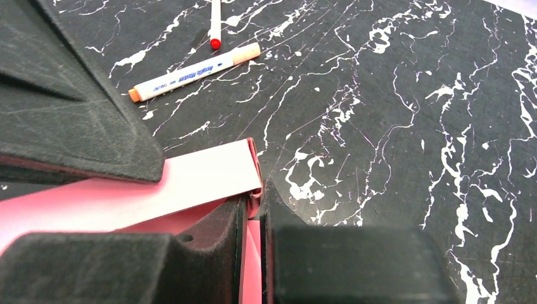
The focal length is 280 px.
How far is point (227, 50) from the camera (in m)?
0.265
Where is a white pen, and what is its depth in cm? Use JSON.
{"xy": [150, 88], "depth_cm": 22.0}
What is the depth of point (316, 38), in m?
0.288
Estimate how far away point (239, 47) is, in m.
0.269
